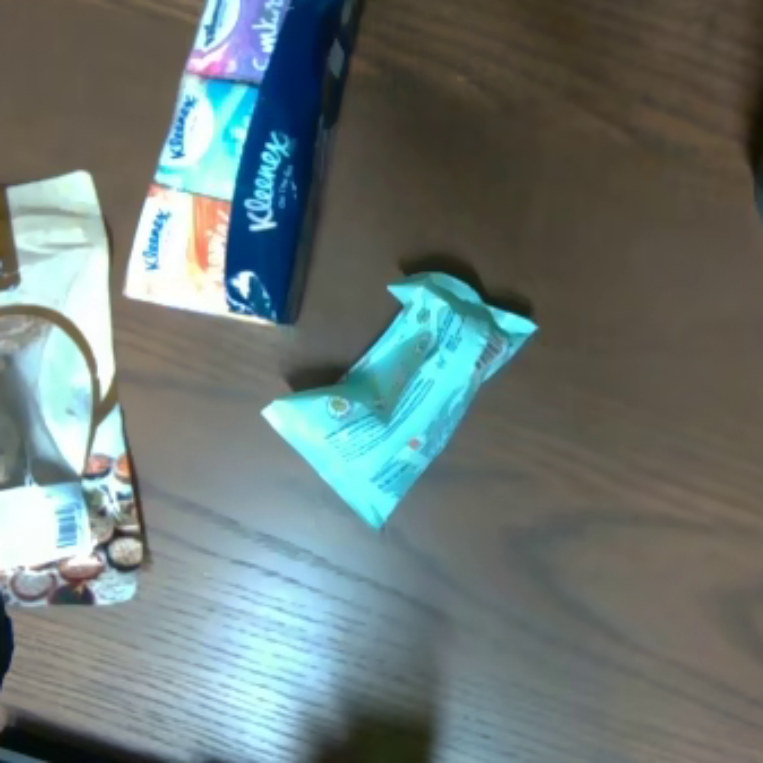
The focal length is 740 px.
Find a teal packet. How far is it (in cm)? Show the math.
Pixel: (372, 424)
Endpoints: (318, 472), (486, 304)
Apparent span = sqrt((486 - 318)^2 + (472 - 304)^2) = 238 px
True span: about 11.6 cm
Depth = focal length * true span / apparent span = 740 * 11.6 / 238 = 36.1 cm
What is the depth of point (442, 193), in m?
0.387
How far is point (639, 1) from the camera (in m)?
0.384
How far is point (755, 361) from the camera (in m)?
0.378
